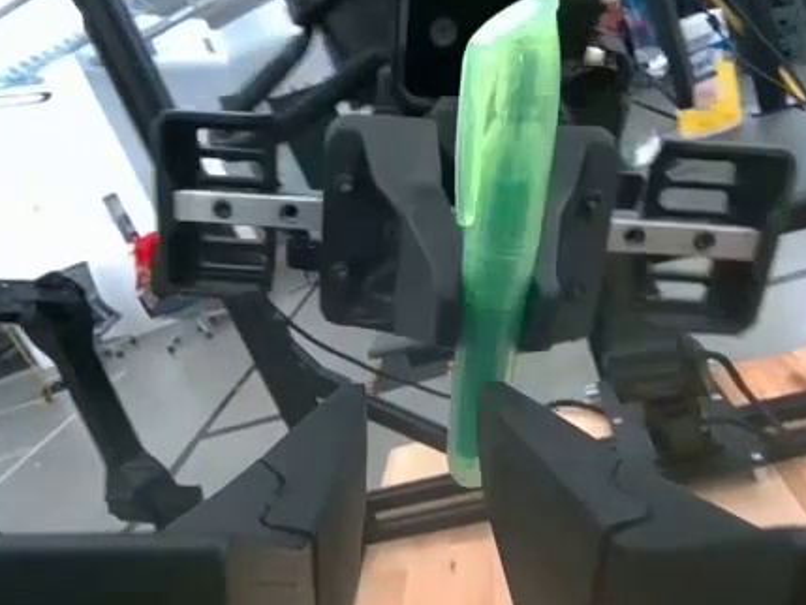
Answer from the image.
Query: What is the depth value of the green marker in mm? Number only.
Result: 96
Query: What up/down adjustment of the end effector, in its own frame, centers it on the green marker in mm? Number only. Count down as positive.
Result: -59
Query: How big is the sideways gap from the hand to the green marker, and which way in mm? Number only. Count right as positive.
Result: 12
